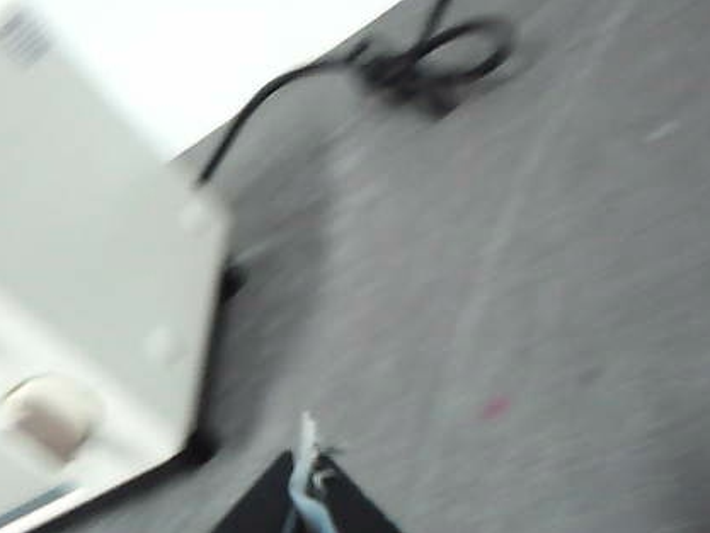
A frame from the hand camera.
**camera to the point at (351, 256) distance pls
(A) 7 centimeters
(B) 13 centimeters
(C) 23 centimeters
(D) 43 centimeters**
D

**What's the camera's distance to the point at (392, 145)?
(A) 103 centimeters
(B) 51 centimeters
(C) 25 centimeters**
B

**Distance from camera: which is greater, the point at (235, 470) or the point at (51, 45)?
(A) the point at (235, 470)
(B) the point at (51, 45)**
B

**Between the point at (235, 470) and the point at (351, 256), what's the distance?
(A) 5 centimeters
(B) 14 centimeters
(C) 3 centimeters
(D) 8 centimeters**
B

**Estimate the camera's range to the point at (208, 375).
(A) 16 centimeters
(B) 10 centimeters
(C) 43 centimeters
(D) 26 centimeters**
C

